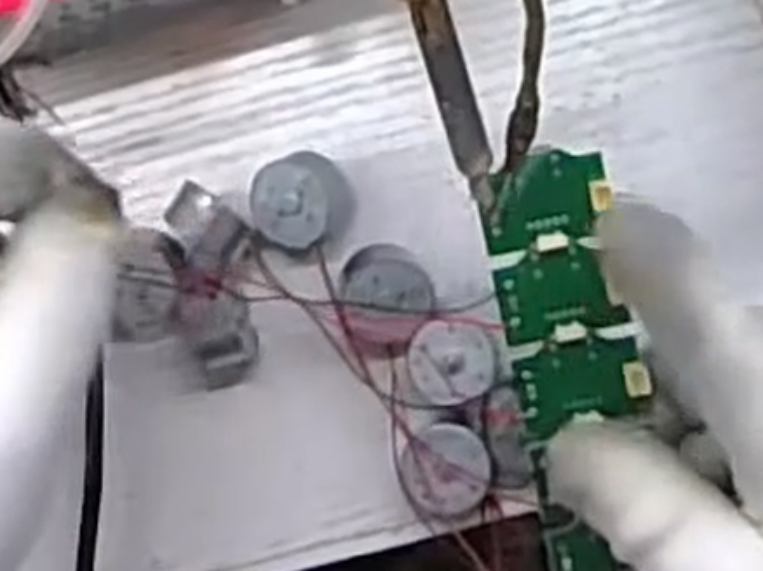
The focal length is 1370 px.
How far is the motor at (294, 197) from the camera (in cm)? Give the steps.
Opposite edges: (300, 151), (300, 256)
Physical size: about 2.9 cm
Apparent size = 256 - 151 = 105 px
Distance = focal length * physical size / apparent size = 1370 * 2.9 / 105 = 37.8 cm
